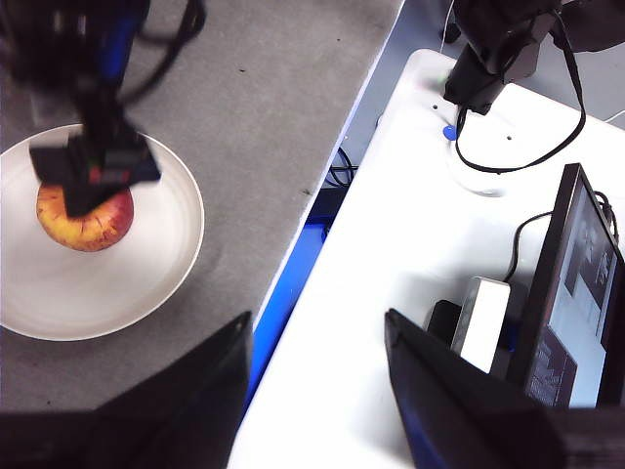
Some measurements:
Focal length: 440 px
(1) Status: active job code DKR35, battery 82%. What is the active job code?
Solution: DKR35
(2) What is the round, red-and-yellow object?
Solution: It is an apple.
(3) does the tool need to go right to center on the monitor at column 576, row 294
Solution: yep
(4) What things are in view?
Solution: There is a plate with fruit on it, a white table, a monitor, some cables, black robot arm parts and the gripper's dark fingers.
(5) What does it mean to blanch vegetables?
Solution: Boil briefly, then cool in ice water
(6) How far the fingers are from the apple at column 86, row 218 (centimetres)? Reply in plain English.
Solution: The distance from the fingertips to the apple at column 86, row 218 is 28.7 cm.
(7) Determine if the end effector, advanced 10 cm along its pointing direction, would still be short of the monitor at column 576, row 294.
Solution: yep
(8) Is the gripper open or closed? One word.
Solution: Open
